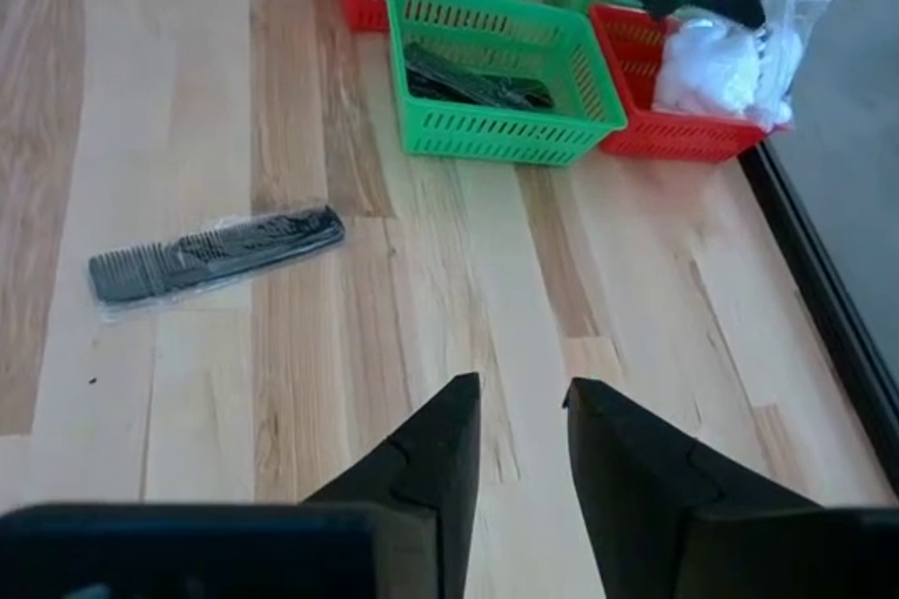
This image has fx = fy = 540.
Operator: which way would the comb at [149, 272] have to go, left or right, to be in the middle of the frame horizontally?
Robot: Right.
Operator: Using the comb as the origin, is the green bin at [508, 39] up or down along the image's vertical axis?
Robot: Up.
Operator: Moving the green bin at [508, 39] toward the comb: is that a move to the left or to the right in this view?
Robot: Left.
Operator: From the camera's point of view, does the green bin at [508, 39] need to move closer or farther to get to the comb?
Robot: Closer.
